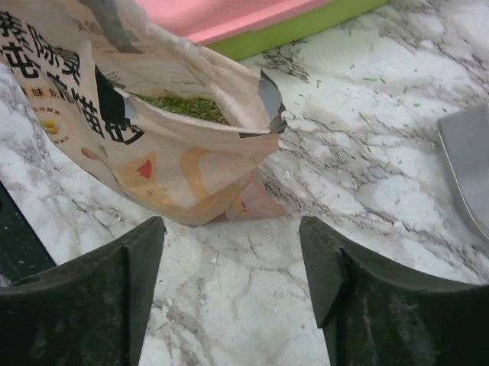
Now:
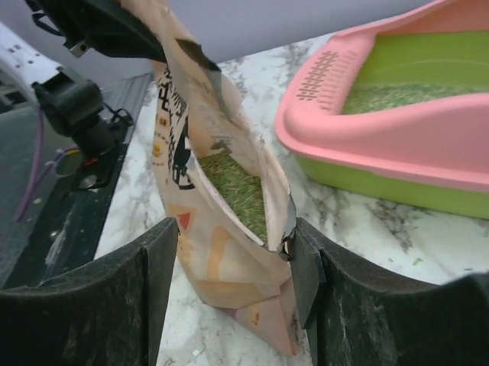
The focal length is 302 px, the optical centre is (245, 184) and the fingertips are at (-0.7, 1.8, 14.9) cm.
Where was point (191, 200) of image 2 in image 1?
[145, 147]
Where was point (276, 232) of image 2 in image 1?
[251, 120]
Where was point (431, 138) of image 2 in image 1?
out of view
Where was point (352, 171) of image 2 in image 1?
[231, 39]
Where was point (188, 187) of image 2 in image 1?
[136, 136]
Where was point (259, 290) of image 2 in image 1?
[239, 182]
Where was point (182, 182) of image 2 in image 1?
[128, 136]
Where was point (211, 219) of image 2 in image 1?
[174, 151]
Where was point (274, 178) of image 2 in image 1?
[229, 72]
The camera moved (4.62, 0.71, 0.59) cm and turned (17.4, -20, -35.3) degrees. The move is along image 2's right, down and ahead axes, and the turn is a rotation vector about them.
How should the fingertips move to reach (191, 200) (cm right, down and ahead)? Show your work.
In image 1: (145, 147)
Lens distortion: small
With the camera's turn undone = (145, 147) rotated by (-17.4, 20, 35.3) degrees = (259, 217)
Disparity in x = 259 − 191 = 68 px
Pixels from centre = 259 − 245 = 14 px
Depth = (focal length × move right − pixels from centre × move ahead) / disparity = (302 × 4.62 − 14 × 0.59) / 68 = (1395.24 − 8.26) / 68 = 1386.98 / 68 = 20.4 cm
Right of the camera = (x − centre x) × depth / focal length = (191 − 245) × 20.4 / 302 = -3.6 cm
Down from the camera = (y − centre y) × depth / focal length = (200 − 184) × 20.4 / 302 = 1.1 cm
From the fingertips = (right, down, depth) − fingertips = (-3.6, 1.1, 20.4) − (-0.7, 1.8, 14.9) = (-2.9, -0.7, 5.5) cm
Between the fingers? no
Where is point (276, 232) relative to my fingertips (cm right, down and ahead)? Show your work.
In image 1: (251, 120)
Lens distortion: small
With the camera's turn undone = (251, 120) rotated by (-17.4, 20, 35.3) degrees = (366, 257)
Disparity in x = 366 − 276 = 90 px
Pixels from centre = 366 − 245 = 121 px
Depth = (focal length × move right − pixels from centre × move ahead) / disparity = (302 × 4.62 − 121 × 0.59) / 90 = (1395.24 − 71.39) / 90 = 1323.85 / 90 = 14.7 cm
Right of the camera = (x − centre x) × depth / focal length = (276 − 245) × 14.7 / 302 = 1.5 cm
Down from the camera = (y − centre y) × depth / focal length = (232 − 184) × 14.7 / 302 = 2.3 cm
From the fingertips = (right, down, depth) − fingertips = (1.5, 2.3, 14.7) − (-0.7, 1.8, 14.9) = (2.2, 0.5, -0.2) cm
Between the fingers? maybe
